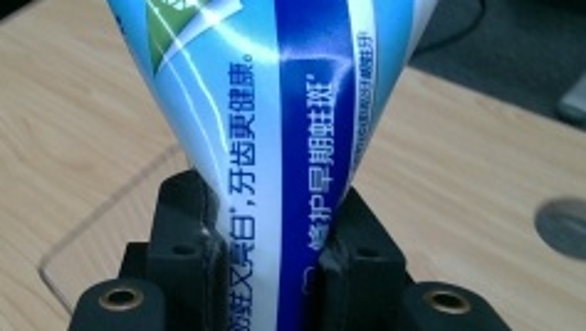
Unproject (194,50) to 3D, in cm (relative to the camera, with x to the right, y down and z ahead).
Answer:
(-1.5, -1.7, 7.8)

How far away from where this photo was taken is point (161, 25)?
0.08m

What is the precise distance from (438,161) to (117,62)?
0.957ft

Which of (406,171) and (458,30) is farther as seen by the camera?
(458,30)

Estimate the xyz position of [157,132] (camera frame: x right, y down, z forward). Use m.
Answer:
(-0.109, -0.027, 0.423)

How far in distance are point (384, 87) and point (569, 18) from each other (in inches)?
67.84

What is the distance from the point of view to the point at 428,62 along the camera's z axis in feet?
4.89

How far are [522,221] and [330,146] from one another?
0.32 m

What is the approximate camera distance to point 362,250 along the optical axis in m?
0.08

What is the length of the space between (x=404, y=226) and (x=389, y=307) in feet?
0.94

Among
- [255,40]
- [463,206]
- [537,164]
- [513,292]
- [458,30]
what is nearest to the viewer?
[255,40]

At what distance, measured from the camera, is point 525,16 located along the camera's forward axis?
1.62 metres

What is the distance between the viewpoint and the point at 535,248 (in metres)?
0.35

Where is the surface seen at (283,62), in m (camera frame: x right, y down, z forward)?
(-0.002, -0.014, 0.078)

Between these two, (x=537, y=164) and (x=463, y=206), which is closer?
(x=463, y=206)

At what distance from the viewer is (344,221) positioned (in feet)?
0.29

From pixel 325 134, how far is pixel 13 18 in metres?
0.57

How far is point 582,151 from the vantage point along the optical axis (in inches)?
15.90

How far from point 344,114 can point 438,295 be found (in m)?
0.03

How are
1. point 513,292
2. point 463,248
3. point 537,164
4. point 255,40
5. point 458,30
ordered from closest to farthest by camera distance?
point 255,40
point 513,292
point 463,248
point 537,164
point 458,30

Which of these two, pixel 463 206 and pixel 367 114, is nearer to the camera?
pixel 367 114

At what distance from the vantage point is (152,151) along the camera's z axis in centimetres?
40.8

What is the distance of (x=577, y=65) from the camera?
57.87 inches
